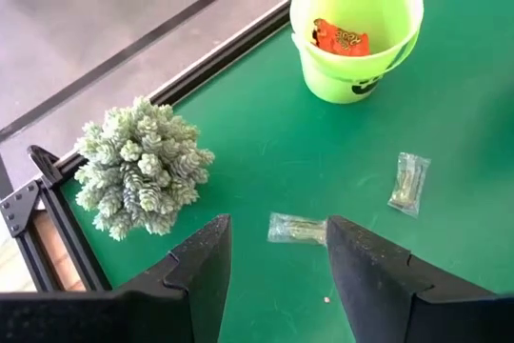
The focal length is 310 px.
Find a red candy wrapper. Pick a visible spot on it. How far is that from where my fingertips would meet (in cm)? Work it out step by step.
Where the fingertips would meet: pixel (280, 228), depth ≈ 11.0 cm
Red candy wrapper: pixel (345, 43), depth ≈ 41.8 cm
Forward = object depth - fingertip depth = 41.8 - 11.0 = 30.8 cm
Right of the fingertips ≈ 11.8 cm
Down from the fingertips ≈ -19.8 cm
Total distance = √(forward² + right² + down²) = √(30.8² + 11.8² + (-19.8)²) = 38.5 cm
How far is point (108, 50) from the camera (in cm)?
167.4
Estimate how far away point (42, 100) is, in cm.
162.6
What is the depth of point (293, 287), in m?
0.368
